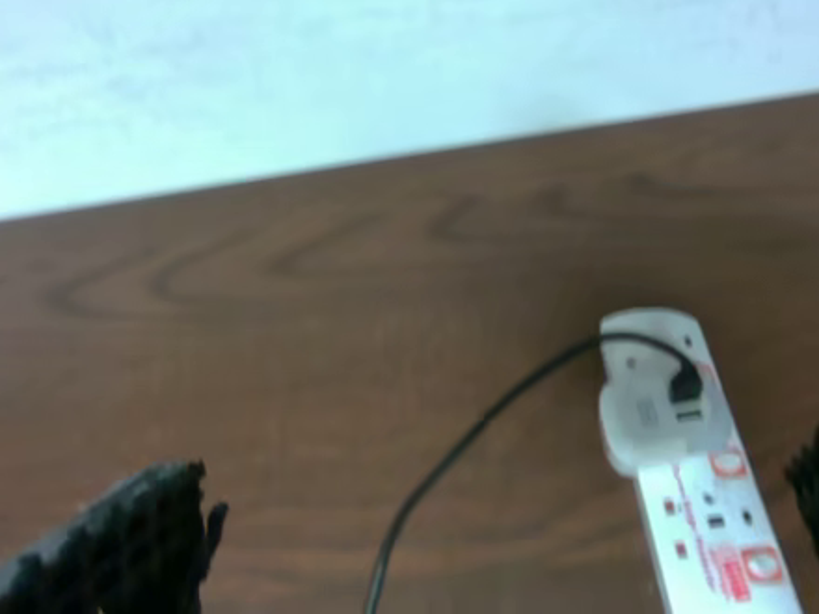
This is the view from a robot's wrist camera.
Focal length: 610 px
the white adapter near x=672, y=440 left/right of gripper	right
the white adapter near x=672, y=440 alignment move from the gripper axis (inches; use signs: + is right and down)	[4, 6]
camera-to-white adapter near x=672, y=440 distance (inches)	13
